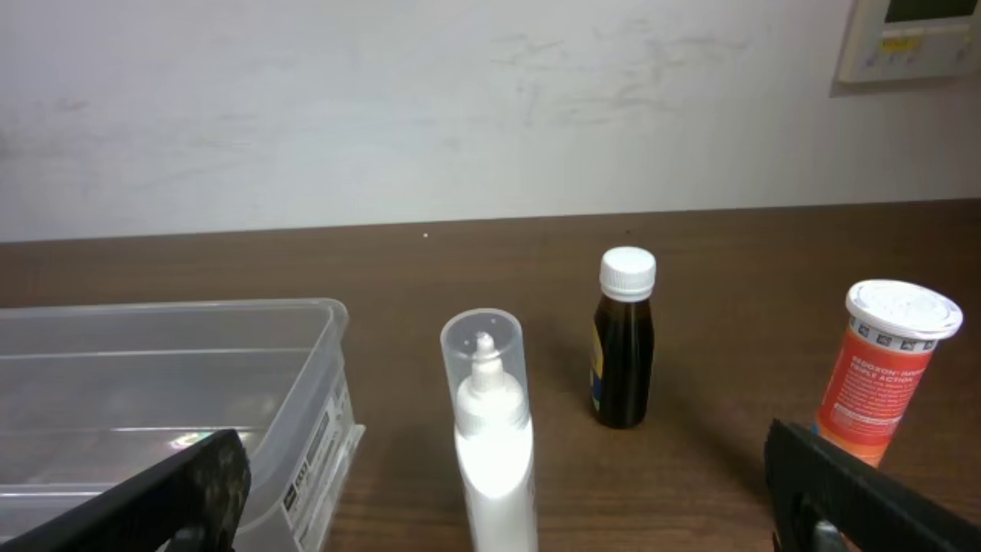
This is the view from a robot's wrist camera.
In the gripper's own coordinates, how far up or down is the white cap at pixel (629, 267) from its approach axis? down by 0.039 m
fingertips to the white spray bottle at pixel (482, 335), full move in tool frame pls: left by 0.002 m, down by 0.025 m, forward by 0.086 m
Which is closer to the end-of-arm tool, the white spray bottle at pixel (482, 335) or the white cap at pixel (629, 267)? white spray bottle
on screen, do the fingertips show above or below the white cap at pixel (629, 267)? below
